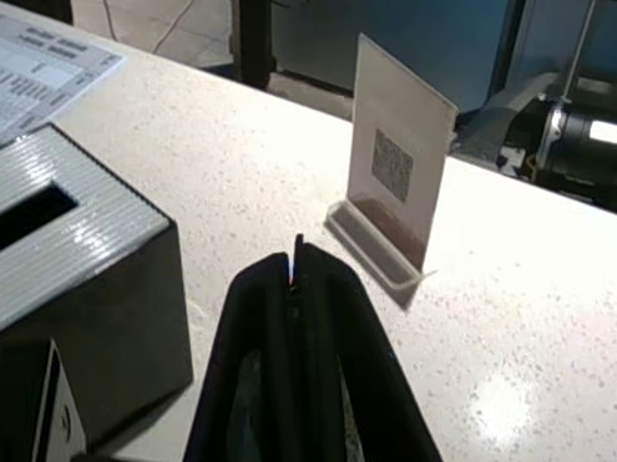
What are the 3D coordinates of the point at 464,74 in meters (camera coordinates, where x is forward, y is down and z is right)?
(2.004, -0.371, 0.361)

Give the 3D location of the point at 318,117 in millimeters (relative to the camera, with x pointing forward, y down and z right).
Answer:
(773, -106, 5)

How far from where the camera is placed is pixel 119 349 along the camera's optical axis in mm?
471

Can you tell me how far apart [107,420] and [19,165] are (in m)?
0.173

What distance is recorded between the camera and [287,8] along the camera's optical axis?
2.062 meters

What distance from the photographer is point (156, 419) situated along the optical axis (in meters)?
0.537

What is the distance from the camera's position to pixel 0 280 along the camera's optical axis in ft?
1.360

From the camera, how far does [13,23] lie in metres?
0.901

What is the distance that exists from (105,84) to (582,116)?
0.879 m

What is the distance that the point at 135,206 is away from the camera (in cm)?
45.9

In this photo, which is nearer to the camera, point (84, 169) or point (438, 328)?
point (84, 169)

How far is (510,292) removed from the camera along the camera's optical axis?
24.58 inches

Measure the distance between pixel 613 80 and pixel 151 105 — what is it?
103.3cm

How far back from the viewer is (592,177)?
55.55 inches

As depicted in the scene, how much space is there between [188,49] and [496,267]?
6.236 feet

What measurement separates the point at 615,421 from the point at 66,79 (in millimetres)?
609

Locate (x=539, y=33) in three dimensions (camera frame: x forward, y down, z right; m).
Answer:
(1.859, -0.430, 0.495)

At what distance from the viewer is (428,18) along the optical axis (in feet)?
6.360

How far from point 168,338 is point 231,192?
0.724ft
